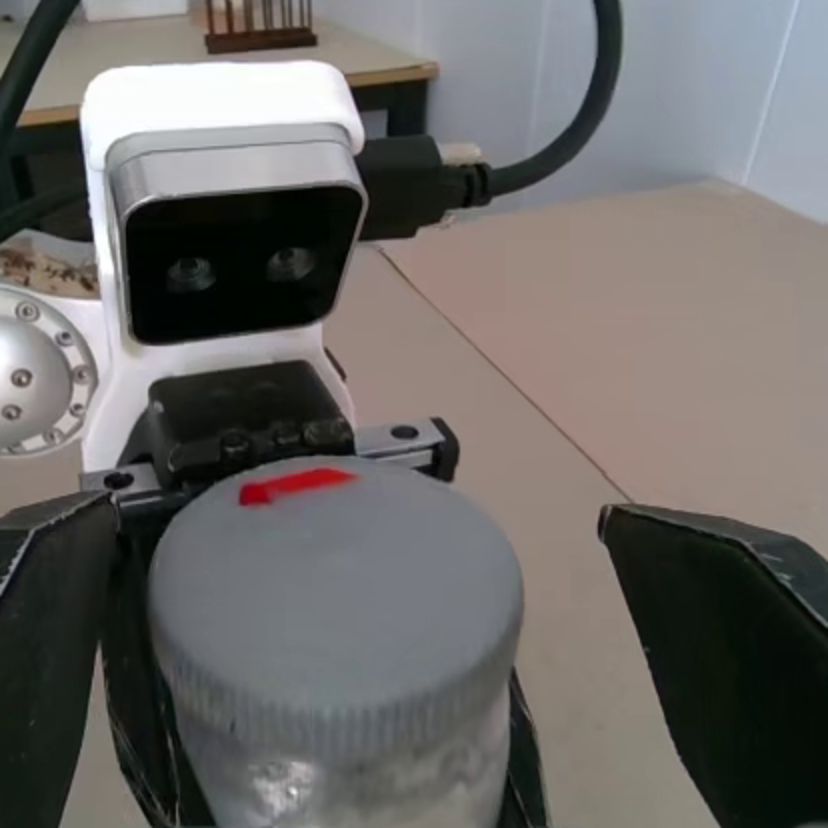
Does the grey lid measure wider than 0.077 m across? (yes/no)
no

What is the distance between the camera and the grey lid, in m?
0.086 m

